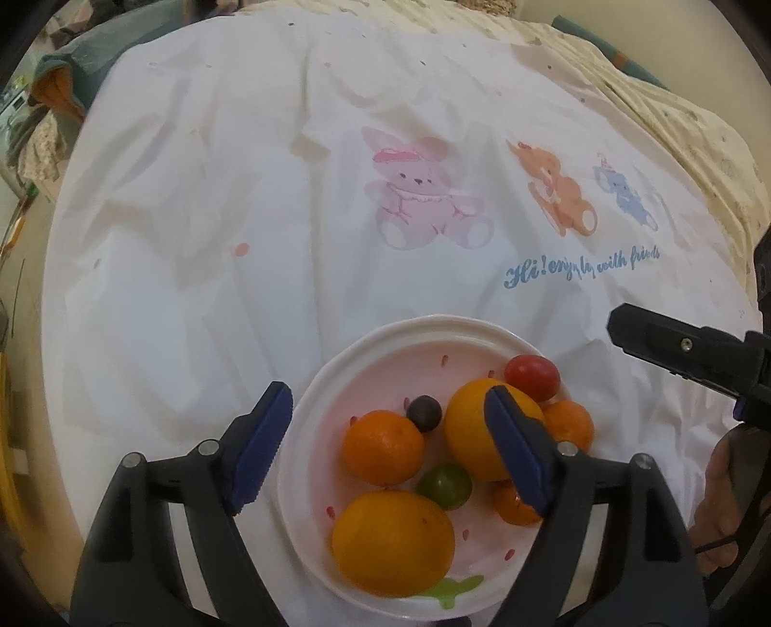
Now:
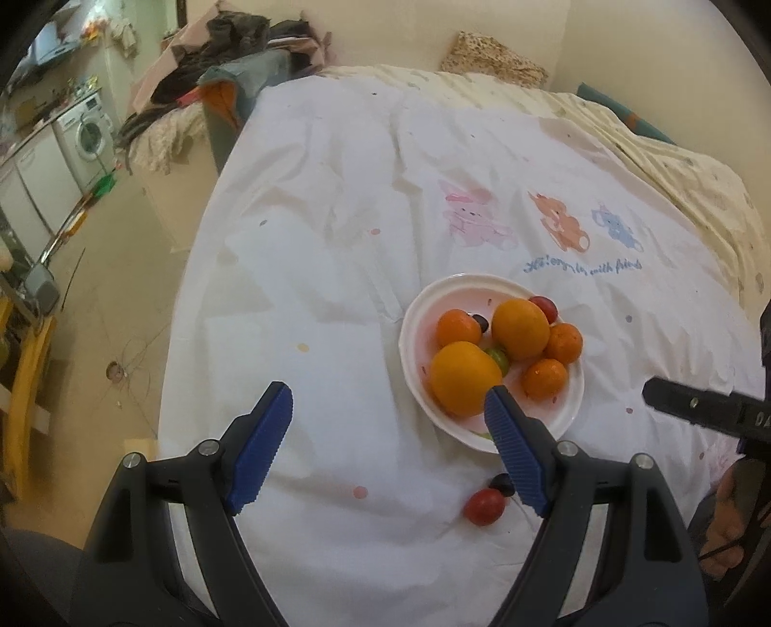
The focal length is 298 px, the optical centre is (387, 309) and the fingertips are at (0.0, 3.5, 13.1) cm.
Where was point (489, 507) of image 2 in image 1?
out of view
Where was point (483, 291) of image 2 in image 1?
[431, 346]
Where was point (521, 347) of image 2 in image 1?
[486, 470]
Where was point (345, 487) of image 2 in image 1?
out of view
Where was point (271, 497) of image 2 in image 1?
out of view
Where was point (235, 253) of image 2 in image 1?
[70, 326]
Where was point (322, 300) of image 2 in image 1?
[162, 407]
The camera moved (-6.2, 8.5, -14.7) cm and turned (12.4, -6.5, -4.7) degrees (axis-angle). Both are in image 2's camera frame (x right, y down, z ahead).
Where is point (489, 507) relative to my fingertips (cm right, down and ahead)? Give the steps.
Match in image 1: out of view, so can't triangulate
Depth ≈ 18.1 cm
Right of the camera ≈ 7.8 cm
Down from the camera ≈ 15.1 cm
From the fingertips = (right, down, depth) - fingertips = (7.8, 15.1, 18.1) - (0.0, 3.5, 13.1) = (7.8, 11.6, 5.0) cm
Between the fingers? no
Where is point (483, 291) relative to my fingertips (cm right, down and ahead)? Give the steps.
Match in image 1: (431, 346)
Lens distortion: small
With the camera's turn undone = (431, 346) rotated by (-12.4, 6.5, 4.7) degrees = (464, 421)
Shift in y = 421 - 291 = 130 px
Pixels from centre = 421 - 309 = 112 px
Depth = (focal length × move down - pixels from centre × move ahead) / shift = (298 × 8.5 - 112 × (-14.7)) / 130 = (2533 - (-1646.4)) / 130 = 4179.4 / 130 = 32.1 cm
Right of the camera ≈ 10.8 cm
Down from the camera ≈ -2.1 cm
From the fingertips = (right, down, depth) - fingertips = (10.8, -2.1, 32.1) - (0.0, 3.5, 13.1) = (10.8, -5.6, 19.0) cm
Between the fingers? no
